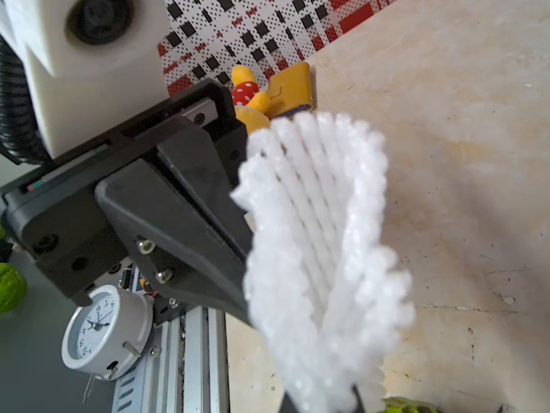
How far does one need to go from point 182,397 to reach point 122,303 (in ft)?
0.371

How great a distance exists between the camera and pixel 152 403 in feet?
1.245

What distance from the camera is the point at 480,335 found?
25.2cm

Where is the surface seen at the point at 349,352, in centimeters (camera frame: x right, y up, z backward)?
(1.6, -2.9, -7.7)

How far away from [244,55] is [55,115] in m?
0.584

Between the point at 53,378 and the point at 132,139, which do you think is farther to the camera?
the point at 53,378

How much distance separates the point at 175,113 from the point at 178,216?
5.7 centimetres

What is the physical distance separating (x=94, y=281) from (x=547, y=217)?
31.4cm

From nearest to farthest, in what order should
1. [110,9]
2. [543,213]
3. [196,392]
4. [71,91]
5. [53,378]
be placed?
1. [110,9]
2. [71,91]
3. [543,213]
4. [196,392]
5. [53,378]

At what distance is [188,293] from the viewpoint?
16.2 centimetres

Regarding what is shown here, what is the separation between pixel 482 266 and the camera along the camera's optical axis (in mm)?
275

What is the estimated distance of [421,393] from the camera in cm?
25.5

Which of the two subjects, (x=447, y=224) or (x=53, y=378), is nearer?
(x=447, y=224)

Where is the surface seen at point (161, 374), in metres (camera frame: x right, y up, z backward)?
(-0.112, -0.158, -0.392)

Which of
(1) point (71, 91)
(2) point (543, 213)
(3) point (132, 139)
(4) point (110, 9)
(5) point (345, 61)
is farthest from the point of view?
(5) point (345, 61)

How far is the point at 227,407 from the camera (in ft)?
1.114

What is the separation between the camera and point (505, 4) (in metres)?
0.421

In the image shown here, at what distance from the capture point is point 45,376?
49.5cm

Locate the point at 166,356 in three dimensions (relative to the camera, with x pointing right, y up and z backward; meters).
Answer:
(-0.110, -0.144, -0.401)

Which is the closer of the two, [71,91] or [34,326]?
[71,91]

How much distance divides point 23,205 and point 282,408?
10.8 cm

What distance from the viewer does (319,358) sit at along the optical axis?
7.8cm

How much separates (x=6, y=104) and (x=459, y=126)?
14.71 inches
